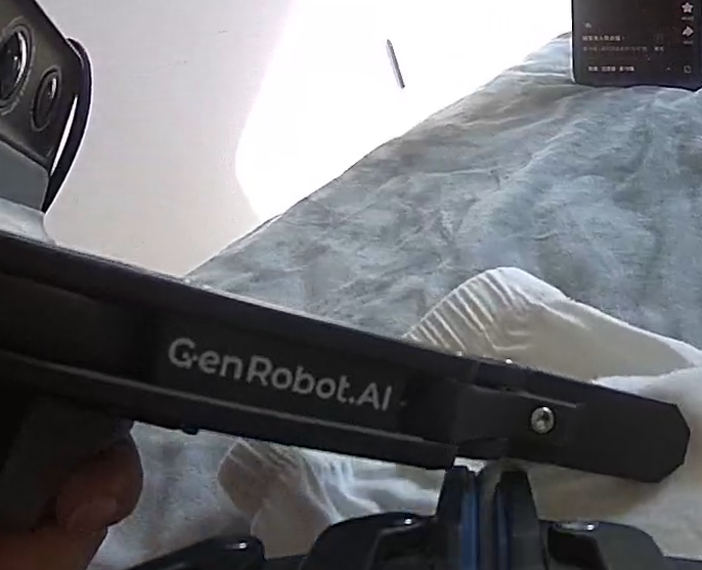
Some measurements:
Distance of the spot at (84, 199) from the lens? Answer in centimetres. 94.9 centimetres
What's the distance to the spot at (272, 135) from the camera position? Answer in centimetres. 107.8 centimetres
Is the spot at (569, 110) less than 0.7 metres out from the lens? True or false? True
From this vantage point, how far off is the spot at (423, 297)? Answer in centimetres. 28.7 centimetres
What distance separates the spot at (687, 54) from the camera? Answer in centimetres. 39.0 centimetres
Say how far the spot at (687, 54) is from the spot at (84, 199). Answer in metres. 0.776 metres
